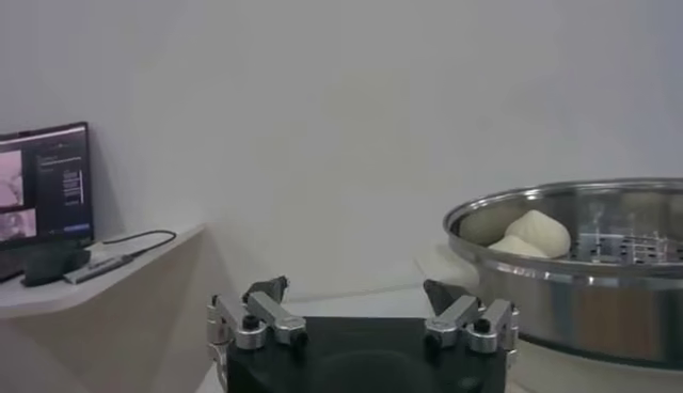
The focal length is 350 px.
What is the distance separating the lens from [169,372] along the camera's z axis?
82.3cm

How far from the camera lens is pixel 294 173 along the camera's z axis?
2.368ft

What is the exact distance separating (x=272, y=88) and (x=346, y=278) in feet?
1.37

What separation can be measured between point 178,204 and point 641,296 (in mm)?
764

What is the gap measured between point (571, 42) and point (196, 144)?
0.74 m

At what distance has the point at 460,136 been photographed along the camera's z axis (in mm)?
677

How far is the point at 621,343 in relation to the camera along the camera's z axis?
9.32 inches

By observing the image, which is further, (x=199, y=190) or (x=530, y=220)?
(x=199, y=190)

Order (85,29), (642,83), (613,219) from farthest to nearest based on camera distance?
(85,29), (642,83), (613,219)

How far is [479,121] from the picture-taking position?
2.196 ft

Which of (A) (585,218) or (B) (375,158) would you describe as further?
(B) (375,158)

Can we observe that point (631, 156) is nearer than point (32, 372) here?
Yes

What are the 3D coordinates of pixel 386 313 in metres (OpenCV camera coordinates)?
(0.080, 0.212, 0.645)

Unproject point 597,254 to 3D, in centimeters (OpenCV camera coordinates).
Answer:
(31.2, 6.9, 42.7)

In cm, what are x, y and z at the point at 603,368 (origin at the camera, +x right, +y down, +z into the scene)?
(18.7, 12.2, 24.9)

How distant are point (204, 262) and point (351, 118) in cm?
44.3

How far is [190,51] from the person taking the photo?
0.71 metres

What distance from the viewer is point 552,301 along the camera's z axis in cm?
25.7

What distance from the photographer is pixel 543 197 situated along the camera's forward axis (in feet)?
1.52

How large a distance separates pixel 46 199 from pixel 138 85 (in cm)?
30.9

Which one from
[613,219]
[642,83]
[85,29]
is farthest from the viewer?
[85,29]

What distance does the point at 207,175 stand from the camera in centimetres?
74.1

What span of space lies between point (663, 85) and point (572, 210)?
36.3 cm
